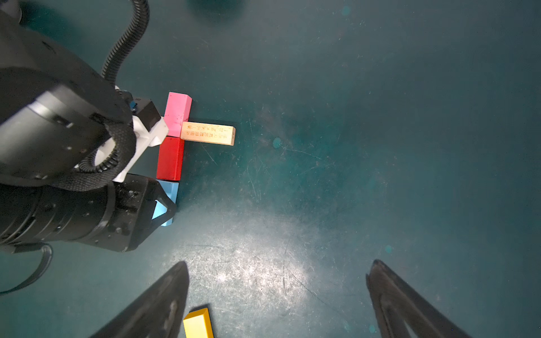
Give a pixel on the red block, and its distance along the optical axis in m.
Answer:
[170,158], 0.281 m

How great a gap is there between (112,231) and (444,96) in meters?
0.448

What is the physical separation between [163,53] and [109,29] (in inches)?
4.08

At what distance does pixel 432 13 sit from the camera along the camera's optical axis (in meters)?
0.295

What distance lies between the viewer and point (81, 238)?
161 millimetres

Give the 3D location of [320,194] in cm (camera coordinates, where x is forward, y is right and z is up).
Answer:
(28.0, 7.0, -3.8)

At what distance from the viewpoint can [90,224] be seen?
0.158 metres

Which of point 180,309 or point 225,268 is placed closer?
point 180,309

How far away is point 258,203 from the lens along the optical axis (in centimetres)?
28.2

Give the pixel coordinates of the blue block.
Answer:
(171, 190)

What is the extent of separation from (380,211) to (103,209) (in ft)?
1.065

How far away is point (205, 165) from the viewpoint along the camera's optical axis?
29.0 cm

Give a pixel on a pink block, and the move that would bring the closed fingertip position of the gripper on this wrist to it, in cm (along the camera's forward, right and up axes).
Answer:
(177, 114), offset (18.7, -14.3, 12.3)

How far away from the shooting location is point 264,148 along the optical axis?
288mm

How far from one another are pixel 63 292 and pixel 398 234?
0.502 meters

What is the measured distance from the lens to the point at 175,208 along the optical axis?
0.270 meters

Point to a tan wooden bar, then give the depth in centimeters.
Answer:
(208, 134), 27.8 centimeters

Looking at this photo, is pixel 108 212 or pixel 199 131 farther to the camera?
pixel 199 131

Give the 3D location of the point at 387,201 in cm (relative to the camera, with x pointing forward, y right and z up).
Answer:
(27.6, 16.7, -4.7)

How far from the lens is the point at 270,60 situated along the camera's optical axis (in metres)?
0.300
